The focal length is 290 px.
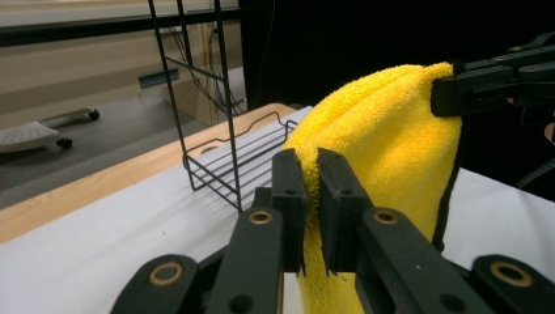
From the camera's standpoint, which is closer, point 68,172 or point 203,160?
point 203,160

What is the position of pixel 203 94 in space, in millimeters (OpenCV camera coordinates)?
(-449, -377, 1712)

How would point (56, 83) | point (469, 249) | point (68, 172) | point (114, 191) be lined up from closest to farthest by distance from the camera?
point (469, 249), point (114, 191), point (56, 83), point (68, 172)

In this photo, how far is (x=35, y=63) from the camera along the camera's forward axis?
108.2 centimetres

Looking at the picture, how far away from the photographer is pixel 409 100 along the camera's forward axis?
0.520 ft

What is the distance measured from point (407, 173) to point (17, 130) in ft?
6.44

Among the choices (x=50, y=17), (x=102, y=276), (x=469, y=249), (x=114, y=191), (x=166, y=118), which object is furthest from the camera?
(x=166, y=118)

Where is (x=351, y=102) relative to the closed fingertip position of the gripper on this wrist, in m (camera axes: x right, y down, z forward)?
(0.028, -0.035, 0.031)

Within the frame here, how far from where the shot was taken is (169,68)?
1.48 metres

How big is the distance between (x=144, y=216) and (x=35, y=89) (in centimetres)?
114.2

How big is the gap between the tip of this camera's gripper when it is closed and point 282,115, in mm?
529

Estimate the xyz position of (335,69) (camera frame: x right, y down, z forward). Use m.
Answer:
(0.276, -0.418, 1.357)

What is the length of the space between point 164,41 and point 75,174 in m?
0.79

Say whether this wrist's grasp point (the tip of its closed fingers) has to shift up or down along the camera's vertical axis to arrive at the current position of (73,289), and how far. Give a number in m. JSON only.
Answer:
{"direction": "down", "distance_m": 0.124}

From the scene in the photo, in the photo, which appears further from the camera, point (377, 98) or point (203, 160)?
point (203, 160)

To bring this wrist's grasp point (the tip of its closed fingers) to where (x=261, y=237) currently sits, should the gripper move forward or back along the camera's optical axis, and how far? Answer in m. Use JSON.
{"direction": "back", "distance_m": 0.058}

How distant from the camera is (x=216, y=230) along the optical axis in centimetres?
34.6

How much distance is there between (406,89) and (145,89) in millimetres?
1503

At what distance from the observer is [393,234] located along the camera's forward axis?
2.12 inches

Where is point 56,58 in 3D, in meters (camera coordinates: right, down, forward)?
(-0.880, -0.395, 1.121)

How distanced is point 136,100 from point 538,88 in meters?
2.30

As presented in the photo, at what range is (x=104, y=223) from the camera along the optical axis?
1.149 feet

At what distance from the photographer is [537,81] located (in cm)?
15.3

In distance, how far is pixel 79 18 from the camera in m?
1.09

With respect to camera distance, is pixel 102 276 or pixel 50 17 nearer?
pixel 102 276

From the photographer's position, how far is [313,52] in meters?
1.41

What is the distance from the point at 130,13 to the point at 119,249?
1.23 metres
